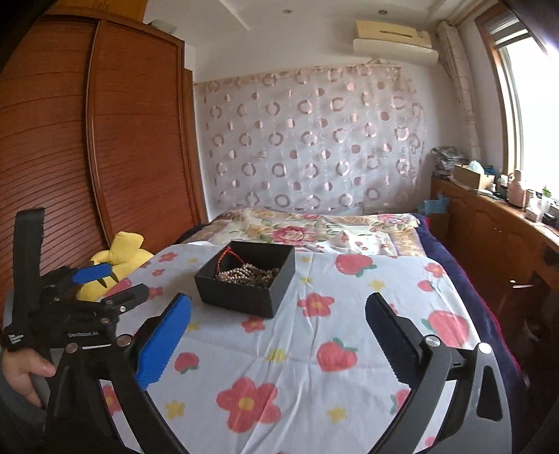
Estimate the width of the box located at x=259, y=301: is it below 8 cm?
No
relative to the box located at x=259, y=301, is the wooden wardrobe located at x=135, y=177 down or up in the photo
Up
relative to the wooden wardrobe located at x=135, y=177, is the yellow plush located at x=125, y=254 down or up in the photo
Down
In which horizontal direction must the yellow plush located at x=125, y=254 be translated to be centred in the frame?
Right
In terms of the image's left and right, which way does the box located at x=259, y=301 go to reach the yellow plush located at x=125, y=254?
Left
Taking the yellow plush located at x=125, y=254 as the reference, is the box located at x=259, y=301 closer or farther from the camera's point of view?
Closer
